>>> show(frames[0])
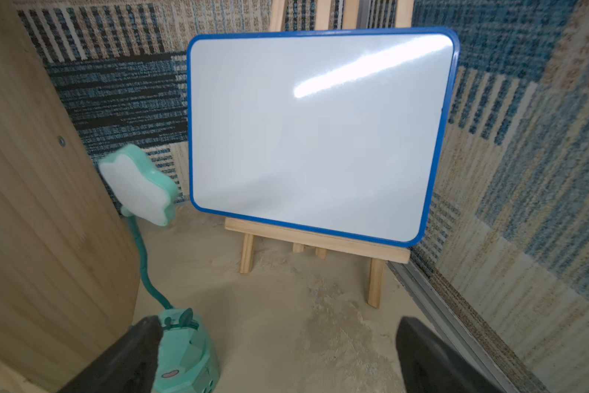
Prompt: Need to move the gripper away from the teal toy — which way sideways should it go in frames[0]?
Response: right

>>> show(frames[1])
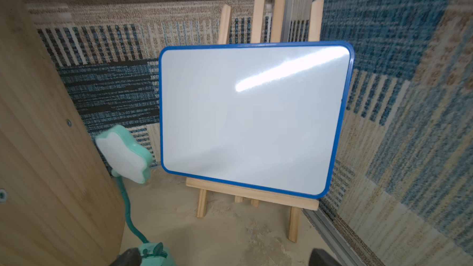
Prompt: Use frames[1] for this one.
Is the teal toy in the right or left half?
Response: left

